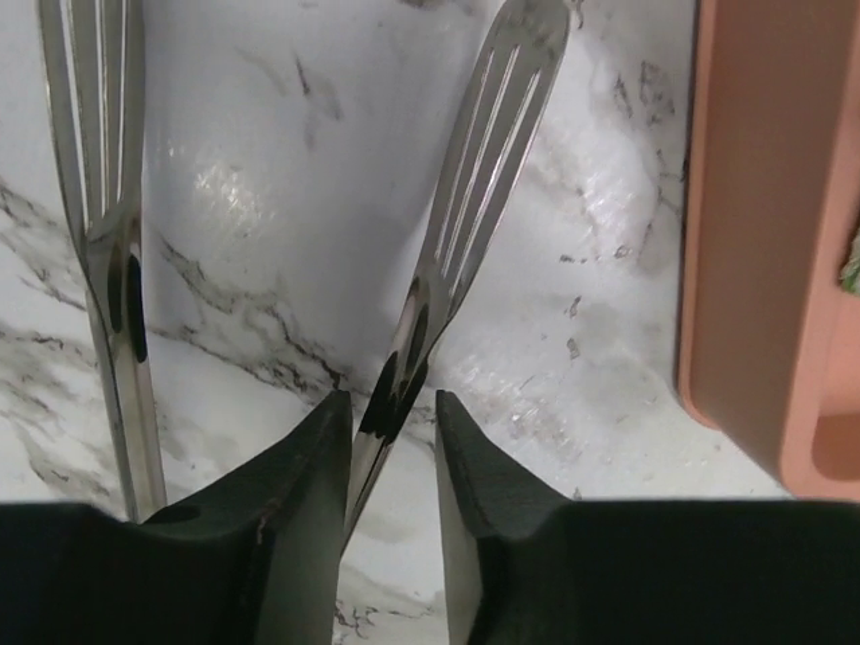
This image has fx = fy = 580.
1. Is the gripper pointing at the shiny metal utensil seen at (523,47) tightly enough, meaning within 3.4 centimeters?
no
2. Forward distance along the gripper's axis, fingertips to the shiny metal utensil seen at (523,47)? Tell me briefly.
About 3.9 centimeters, forward only.
